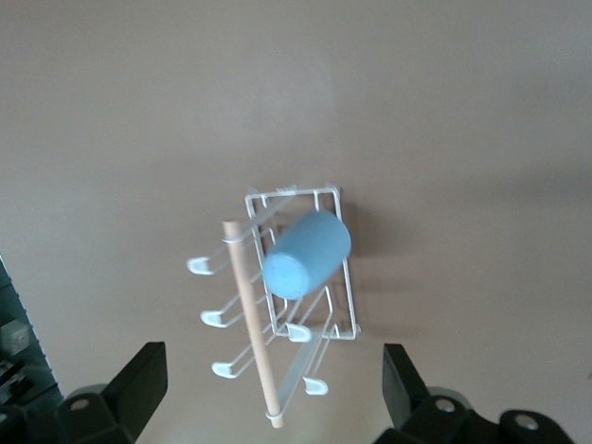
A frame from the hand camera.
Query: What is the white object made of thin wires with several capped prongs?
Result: A wire rack
Query: ok so the surface at column 159, row 186 and the surface at column 526, row 189, which one is further away from the camera in this shot
Result: the surface at column 159, row 186
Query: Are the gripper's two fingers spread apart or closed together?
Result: Spread apart
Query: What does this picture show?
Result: A robot's black gripper fingers frame a white wire rack with a wooden rod and a blue cup on it, against a plain greyish-beige surface.
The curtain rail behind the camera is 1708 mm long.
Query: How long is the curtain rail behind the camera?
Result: The curtain rail is 1708 mm long.
